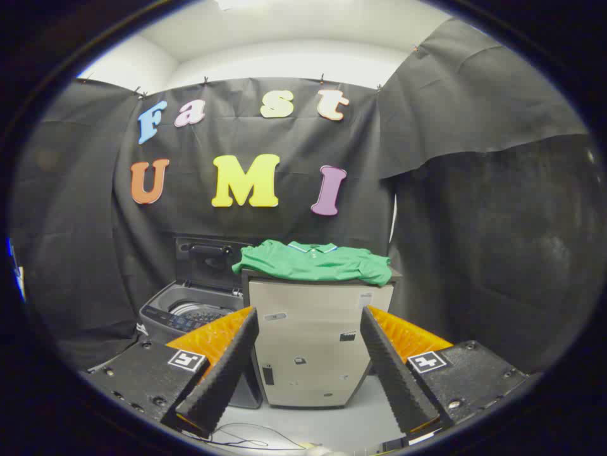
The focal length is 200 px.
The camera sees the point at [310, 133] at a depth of 38.6 inches.
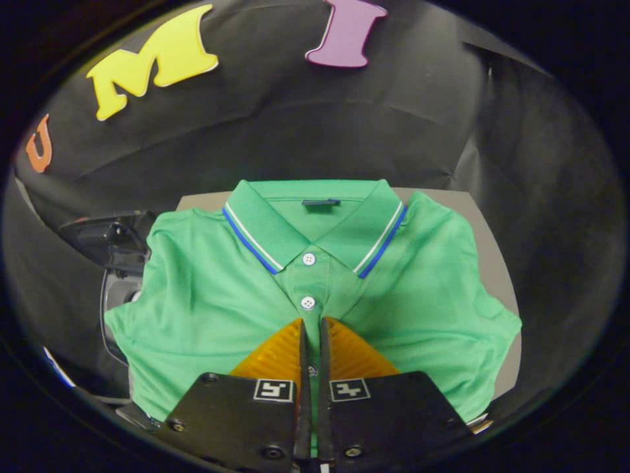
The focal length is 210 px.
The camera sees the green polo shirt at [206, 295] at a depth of 5.5 inches.
